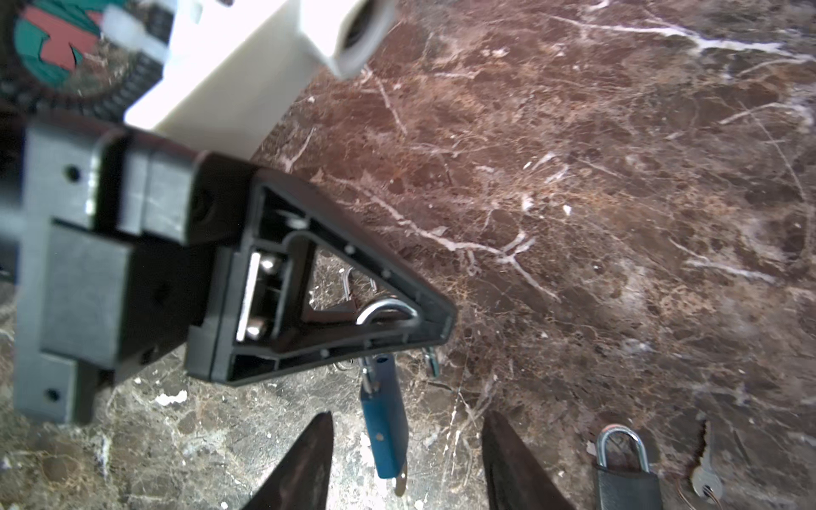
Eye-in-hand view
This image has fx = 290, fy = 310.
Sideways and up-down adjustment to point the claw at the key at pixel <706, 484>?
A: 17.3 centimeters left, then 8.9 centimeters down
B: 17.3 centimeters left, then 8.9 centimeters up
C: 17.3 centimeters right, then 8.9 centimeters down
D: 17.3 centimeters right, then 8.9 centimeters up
C: 17.3 centimeters right, then 8.9 centimeters down

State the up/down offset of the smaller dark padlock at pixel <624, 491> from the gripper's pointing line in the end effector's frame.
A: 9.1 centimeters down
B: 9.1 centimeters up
A: 9.1 centimeters down

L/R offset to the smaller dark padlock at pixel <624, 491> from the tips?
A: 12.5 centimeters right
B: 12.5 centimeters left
A: 12.5 centimeters right

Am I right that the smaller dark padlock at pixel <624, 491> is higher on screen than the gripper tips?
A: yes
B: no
B: no

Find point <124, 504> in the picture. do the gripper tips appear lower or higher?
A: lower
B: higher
B: higher

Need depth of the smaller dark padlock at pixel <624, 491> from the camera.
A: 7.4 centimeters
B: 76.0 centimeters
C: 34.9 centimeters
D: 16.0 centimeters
D: 16.0 centimeters

